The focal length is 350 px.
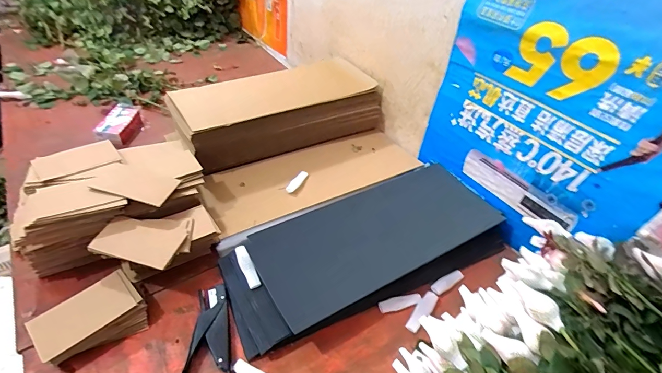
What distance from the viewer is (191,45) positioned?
1627mm

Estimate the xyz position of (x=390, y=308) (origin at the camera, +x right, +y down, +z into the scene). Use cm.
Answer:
(11.5, 23.7, 68.5)

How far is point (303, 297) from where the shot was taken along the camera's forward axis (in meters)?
0.66

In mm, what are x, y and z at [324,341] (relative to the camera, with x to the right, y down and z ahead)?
(-12, 276, 629)

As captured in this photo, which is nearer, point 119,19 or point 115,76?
point 115,76

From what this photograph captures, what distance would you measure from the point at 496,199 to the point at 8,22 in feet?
7.80

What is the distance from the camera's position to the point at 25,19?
1.70 meters

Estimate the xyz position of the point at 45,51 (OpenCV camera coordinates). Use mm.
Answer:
(-1229, -578, 1516)

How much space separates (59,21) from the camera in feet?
5.50

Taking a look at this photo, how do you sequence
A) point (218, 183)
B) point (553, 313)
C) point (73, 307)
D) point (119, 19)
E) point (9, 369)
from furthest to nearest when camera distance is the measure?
point (119, 19), point (9, 369), point (218, 183), point (73, 307), point (553, 313)

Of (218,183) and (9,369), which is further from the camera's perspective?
(9,369)

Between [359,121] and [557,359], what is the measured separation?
774 millimetres

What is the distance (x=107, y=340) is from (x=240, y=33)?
4.884ft

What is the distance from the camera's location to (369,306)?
68.1 cm

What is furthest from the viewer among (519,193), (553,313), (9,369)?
(9,369)

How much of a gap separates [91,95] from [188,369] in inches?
40.87

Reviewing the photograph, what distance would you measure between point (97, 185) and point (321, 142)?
56.9 cm

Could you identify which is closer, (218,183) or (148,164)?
(148,164)

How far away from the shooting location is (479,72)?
0.80 m

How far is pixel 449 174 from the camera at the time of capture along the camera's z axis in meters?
0.95

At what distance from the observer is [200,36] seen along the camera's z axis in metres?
1.70

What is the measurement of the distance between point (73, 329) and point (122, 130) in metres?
0.62

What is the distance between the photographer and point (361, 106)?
104.3 cm
